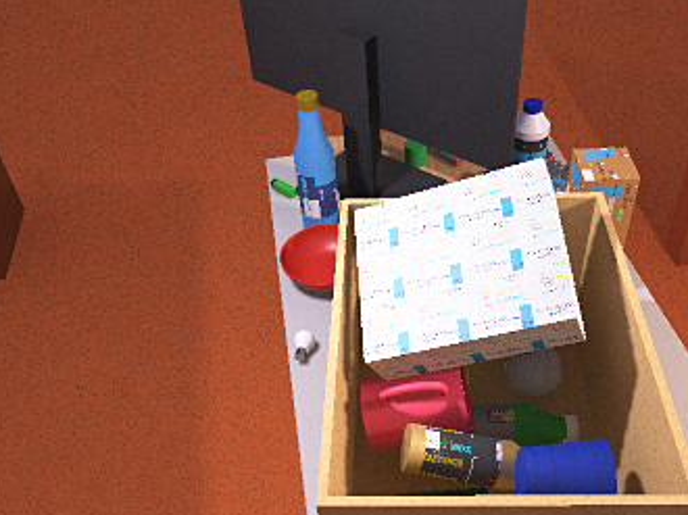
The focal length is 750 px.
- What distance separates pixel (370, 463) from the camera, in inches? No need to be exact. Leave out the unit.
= 34
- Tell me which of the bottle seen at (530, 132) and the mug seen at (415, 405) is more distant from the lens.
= bottle
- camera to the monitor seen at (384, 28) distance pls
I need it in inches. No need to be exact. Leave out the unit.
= 41
